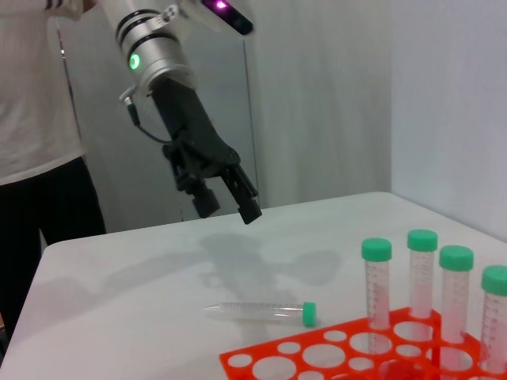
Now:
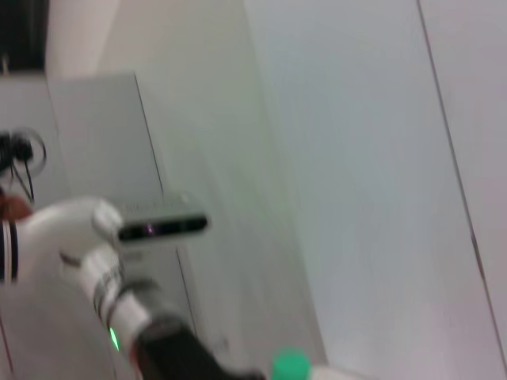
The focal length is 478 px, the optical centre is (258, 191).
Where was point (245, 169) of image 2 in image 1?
out of view
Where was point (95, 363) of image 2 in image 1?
[158, 163]
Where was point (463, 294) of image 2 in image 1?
out of view
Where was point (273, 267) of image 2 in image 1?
[349, 94]
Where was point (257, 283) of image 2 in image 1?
[327, 110]
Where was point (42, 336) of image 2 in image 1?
[112, 129]
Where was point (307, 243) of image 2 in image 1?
[398, 66]
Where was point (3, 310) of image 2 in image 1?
[77, 98]
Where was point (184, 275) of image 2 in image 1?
[251, 95]
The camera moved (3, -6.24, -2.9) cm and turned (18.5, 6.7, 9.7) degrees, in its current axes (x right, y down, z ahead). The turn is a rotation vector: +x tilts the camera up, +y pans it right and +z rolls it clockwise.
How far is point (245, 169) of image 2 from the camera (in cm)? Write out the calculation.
Same point in image 1: out of view, so can't triangulate
Depth ≈ 111.4 cm
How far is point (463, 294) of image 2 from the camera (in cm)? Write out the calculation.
Same point in image 1: out of view, so can't triangulate
Depth ≈ 57.6 cm
